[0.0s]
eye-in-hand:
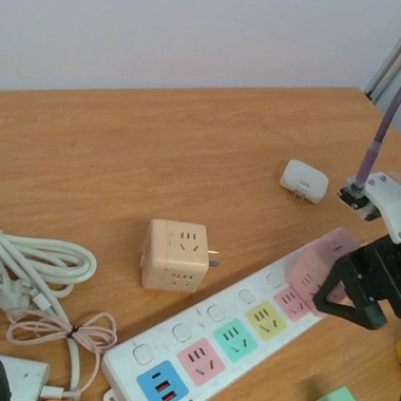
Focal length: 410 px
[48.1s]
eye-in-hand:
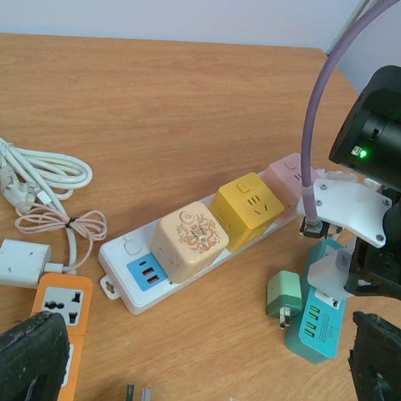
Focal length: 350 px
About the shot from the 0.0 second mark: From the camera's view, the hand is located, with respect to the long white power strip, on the right.
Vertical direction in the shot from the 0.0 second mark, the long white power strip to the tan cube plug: up.
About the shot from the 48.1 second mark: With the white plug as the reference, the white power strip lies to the right in the picture.
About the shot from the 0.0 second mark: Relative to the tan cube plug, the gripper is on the right.
